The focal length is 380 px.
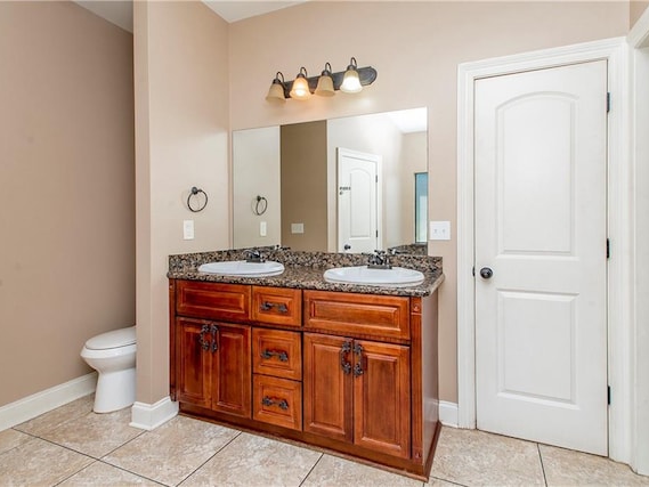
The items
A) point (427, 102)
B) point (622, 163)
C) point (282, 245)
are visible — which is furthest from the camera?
point (282, 245)

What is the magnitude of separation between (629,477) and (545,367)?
523mm

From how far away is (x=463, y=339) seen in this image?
6.77 ft

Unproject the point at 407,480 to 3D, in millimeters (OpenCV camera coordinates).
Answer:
(365, 1040, 1655)

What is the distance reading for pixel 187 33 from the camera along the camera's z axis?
7.68 feet

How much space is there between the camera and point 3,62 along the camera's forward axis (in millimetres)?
2076

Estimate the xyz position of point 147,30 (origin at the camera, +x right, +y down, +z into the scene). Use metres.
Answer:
(-0.97, -1.17, 2.07)

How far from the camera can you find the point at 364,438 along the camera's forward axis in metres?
1.74

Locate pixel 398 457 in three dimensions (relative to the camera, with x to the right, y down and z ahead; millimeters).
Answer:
(333, 964, 1696)

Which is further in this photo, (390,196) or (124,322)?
(124,322)

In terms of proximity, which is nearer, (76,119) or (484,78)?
(484,78)

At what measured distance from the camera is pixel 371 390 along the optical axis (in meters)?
1.72

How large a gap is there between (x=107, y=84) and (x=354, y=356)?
2.51 m

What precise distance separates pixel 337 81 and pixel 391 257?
3.71ft

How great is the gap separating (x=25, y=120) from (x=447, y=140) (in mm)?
2417

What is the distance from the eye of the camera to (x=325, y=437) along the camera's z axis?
185cm

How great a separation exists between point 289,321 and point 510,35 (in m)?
1.87

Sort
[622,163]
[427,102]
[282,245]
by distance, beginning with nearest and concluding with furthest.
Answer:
[622,163], [427,102], [282,245]

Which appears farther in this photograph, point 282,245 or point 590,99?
point 282,245

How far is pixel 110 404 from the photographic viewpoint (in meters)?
2.25

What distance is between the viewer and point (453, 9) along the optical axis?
2083 mm

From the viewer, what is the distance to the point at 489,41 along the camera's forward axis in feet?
6.58

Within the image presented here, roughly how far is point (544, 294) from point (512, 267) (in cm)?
20
